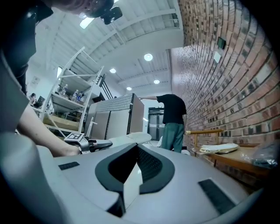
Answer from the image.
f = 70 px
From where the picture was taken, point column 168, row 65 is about 402.9 centimeters away.
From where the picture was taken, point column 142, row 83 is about 675.7 centimeters away.
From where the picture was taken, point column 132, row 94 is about 184.0 centimeters away.
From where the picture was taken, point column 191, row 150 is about 110.9 centimeters away.
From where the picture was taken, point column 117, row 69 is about 520.7 centimeters away.
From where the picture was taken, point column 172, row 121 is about 109.1 centimeters away.
